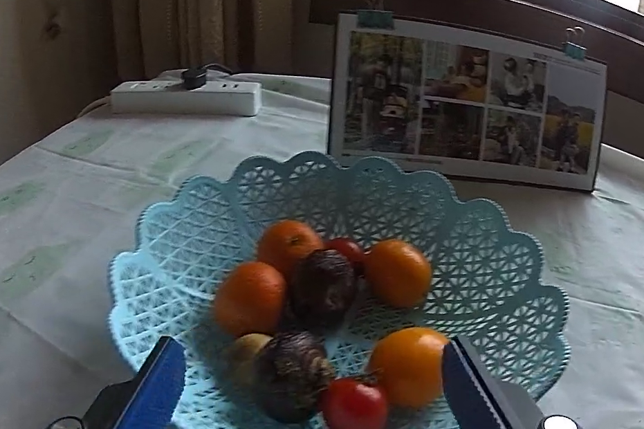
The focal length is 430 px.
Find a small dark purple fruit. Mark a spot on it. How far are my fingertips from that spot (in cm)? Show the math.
Where the fingertips would meet: at (309, 344), depth ≈ 13.1 cm
Small dark purple fruit: at (292, 365), depth ≈ 16.4 cm
Ahead = object depth - fingertip depth = 16.4 - 13.1 = 3.3 cm
Right of the fingertips ≈ -0.7 cm
Down from the fingertips ≈ 1.8 cm
Distance = √(ahead² + right² + down²) = √(3.3² + (-0.7)² + 1.8²) = 3.8 cm
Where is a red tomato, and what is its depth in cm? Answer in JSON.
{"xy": [354, 409], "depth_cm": 15.5}
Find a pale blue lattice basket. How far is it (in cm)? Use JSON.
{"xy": [488, 293], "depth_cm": 22.2}
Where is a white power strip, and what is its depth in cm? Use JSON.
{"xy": [135, 97], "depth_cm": 46.7}
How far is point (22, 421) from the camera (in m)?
0.16
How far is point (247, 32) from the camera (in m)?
0.73
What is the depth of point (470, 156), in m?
0.38
